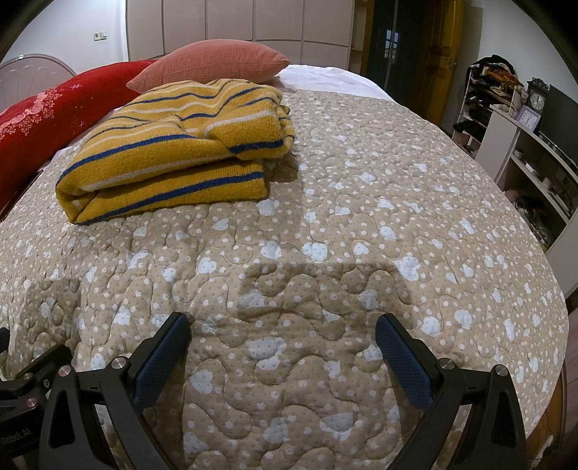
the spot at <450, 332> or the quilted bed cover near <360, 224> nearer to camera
It's the spot at <450, 332>.
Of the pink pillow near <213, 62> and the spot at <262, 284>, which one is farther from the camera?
Farther: the pink pillow near <213, 62>
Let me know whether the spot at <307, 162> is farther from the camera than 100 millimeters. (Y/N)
Y
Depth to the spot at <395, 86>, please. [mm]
Somewhere near 2349 millimeters.
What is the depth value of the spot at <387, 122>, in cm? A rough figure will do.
I'd say 32 centimeters.
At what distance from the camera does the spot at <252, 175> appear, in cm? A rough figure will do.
The depth is 15 centimeters.
